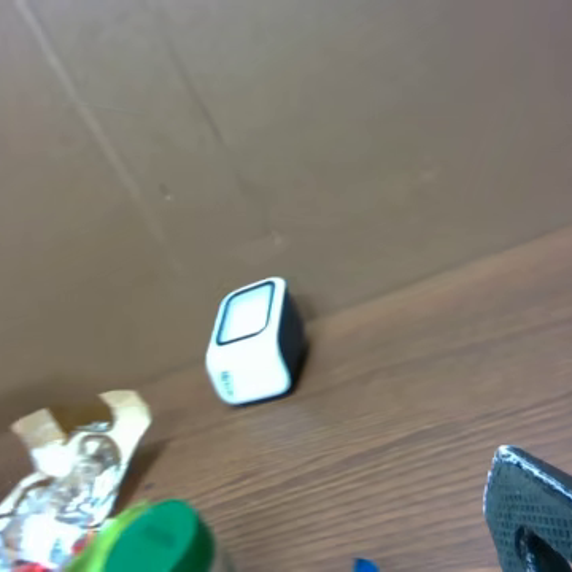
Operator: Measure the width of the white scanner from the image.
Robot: approximately 0.12 meters
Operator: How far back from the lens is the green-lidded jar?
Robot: approximately 0.31 meters
